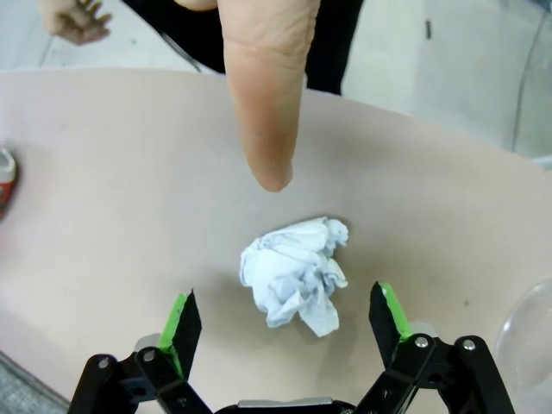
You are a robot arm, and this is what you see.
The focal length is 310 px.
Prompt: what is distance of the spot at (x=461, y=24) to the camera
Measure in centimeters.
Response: 93.1cm

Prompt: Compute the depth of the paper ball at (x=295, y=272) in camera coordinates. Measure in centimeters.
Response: 14.6cm

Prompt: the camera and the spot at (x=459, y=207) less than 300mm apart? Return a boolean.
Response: true

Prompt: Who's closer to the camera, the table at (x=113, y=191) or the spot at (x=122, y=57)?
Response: the table at (x=113, y=191)

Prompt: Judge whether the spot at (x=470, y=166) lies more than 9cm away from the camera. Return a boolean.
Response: true

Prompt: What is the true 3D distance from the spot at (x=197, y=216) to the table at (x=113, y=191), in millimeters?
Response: 62mm

